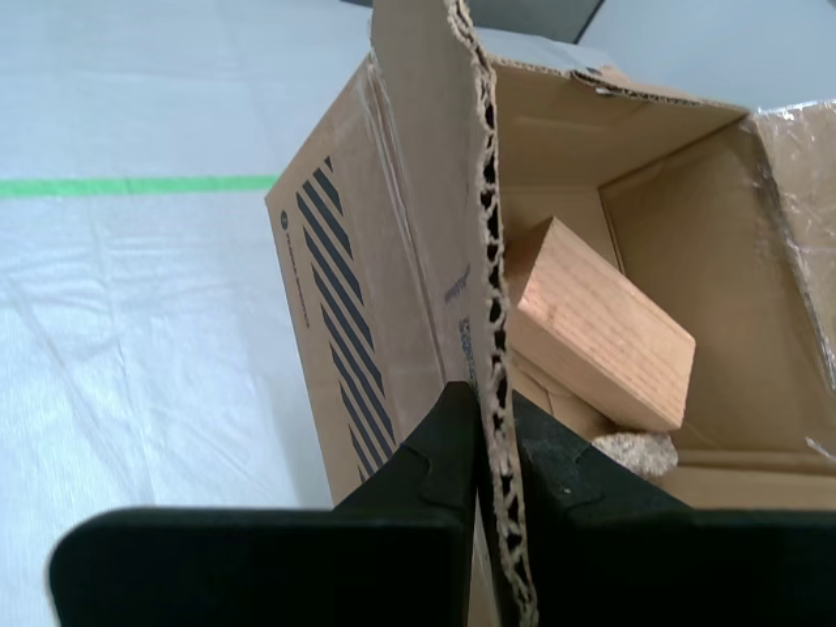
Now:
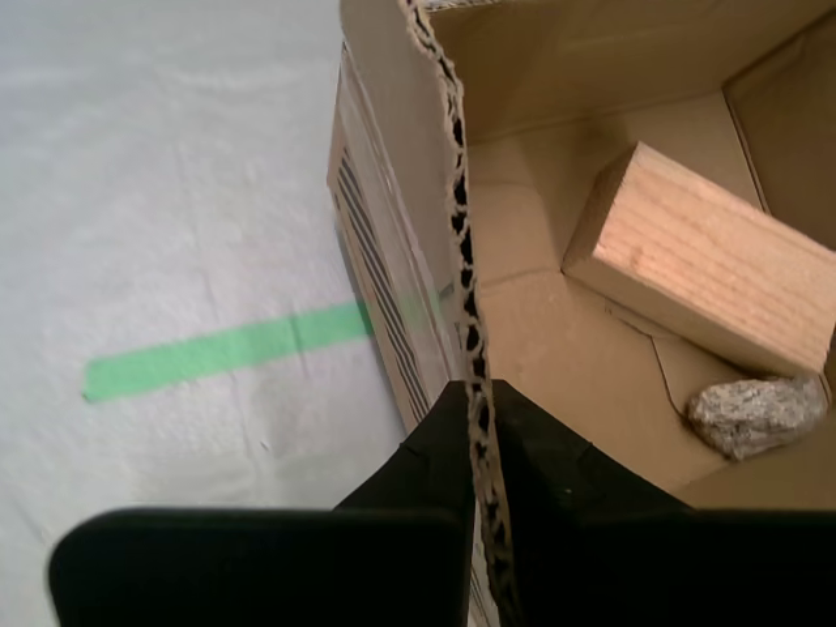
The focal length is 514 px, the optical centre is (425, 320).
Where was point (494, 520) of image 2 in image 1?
on the gripper
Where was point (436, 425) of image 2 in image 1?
on the gripper
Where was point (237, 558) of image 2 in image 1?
on the gripper
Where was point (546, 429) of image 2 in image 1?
on the gripper
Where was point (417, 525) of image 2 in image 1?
on the gripper
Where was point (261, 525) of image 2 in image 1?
on the gripper
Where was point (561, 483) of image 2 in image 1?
on the gripper
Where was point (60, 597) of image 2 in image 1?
on the gripper
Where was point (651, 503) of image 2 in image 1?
on the gripper
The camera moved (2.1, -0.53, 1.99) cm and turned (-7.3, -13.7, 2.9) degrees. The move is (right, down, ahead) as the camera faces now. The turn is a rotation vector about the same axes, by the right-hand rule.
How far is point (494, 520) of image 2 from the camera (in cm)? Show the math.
Match in image 1: it moves with the camera, so can't triangulate
Depth ≈ 7.5 cm
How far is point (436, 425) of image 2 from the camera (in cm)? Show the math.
Match in image 1: it moves with the camera, so can't triangulate
Depth ≈ 8.0 cm
